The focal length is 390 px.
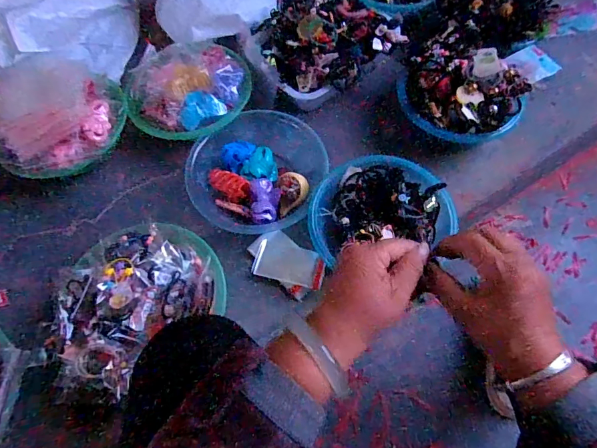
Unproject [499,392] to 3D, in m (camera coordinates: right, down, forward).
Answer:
(0.151, 0.127, 0.299)

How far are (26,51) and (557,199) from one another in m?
1.179

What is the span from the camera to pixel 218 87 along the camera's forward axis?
27.85 inches

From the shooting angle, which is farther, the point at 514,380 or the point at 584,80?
the point at 584,80

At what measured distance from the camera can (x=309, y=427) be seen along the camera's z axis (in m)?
0.307

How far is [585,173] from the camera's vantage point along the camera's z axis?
2.952 feet

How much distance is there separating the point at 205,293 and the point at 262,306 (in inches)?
4.54

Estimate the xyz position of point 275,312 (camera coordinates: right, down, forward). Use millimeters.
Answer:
(-38, 144, 645)

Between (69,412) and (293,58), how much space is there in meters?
0.657

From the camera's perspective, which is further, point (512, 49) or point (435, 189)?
point (512, 49)

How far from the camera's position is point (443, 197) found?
61.4 centimetres

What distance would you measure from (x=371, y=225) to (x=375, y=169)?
96mm

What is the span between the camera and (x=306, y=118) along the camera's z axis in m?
0.716

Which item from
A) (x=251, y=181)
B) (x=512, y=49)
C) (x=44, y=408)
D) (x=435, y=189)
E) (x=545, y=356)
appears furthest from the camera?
(x=512, y=49)

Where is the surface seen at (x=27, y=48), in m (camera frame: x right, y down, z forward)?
(-0.534, -0.347, 0.754)

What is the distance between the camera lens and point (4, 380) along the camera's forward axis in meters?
0.536

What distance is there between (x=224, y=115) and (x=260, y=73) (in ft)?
0.370

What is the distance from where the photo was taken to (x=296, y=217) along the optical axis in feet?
2.240

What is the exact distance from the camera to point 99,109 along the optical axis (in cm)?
68.3

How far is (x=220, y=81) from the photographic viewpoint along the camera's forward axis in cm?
70.7

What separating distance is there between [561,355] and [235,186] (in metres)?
0.542

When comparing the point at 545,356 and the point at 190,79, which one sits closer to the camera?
the point at 545,356

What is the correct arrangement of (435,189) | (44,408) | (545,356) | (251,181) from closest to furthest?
(545,356), (44,408), (435,189), (251,181)
